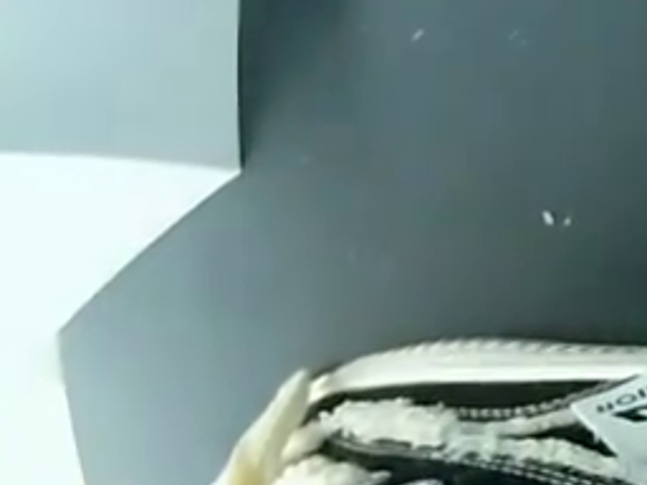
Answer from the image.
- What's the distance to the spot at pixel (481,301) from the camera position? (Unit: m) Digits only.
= 0.161
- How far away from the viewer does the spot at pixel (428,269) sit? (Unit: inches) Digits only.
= 7.0
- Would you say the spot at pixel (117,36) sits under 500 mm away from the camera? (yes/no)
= yes
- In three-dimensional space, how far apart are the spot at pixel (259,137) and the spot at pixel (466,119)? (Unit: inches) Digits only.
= 4.5
